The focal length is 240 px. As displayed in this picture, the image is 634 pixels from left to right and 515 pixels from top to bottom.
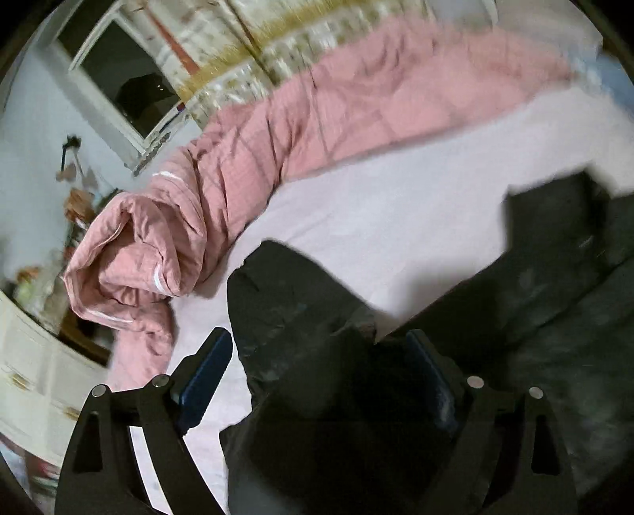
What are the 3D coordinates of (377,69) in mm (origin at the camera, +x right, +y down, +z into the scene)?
(143, -450, 417)

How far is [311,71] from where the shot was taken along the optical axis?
18.17 inches

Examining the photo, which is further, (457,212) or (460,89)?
(460,89)

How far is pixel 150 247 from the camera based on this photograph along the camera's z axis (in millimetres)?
307

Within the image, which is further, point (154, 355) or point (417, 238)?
point (154, 355)

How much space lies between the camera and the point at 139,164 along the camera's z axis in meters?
1.083

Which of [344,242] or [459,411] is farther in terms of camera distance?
[344,242]

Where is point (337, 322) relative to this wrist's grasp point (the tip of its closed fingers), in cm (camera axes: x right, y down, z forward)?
(2.1, 1.9, 9.0)

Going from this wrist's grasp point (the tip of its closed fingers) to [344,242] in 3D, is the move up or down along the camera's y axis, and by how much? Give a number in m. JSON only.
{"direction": "up", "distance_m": 0.061}

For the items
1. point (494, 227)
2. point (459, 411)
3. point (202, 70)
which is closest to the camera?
point (459, 411)

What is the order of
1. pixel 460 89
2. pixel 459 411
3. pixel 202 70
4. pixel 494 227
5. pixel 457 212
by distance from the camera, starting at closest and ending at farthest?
pixel 459 411 → pixel 494 227 → pixel 457 212 → pixel 460 89 → pixel 202 70

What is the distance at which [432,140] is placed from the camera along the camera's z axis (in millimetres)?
320

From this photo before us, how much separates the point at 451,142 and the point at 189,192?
46.4 cm

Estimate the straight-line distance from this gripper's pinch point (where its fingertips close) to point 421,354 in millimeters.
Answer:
60

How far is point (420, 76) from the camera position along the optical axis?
0.328m

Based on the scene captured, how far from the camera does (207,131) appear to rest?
60.3 cm

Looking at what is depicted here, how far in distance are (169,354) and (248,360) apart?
207 millimetres

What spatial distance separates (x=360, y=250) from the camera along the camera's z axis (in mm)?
272

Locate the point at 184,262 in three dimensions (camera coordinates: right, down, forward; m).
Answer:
(-0.211, -0.003, 0.353)

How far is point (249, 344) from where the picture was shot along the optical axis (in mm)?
250

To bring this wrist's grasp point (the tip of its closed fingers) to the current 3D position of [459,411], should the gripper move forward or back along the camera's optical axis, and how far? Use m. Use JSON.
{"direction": "back", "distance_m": 0.074}

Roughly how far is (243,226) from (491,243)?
398mm

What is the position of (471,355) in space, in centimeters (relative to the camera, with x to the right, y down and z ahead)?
(10.2, 6.0, 12.8)

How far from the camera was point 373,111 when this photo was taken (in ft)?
1.187

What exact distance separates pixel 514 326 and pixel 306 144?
0.435 meters

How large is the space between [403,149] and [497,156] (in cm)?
15.3

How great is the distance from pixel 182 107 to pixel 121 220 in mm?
1057
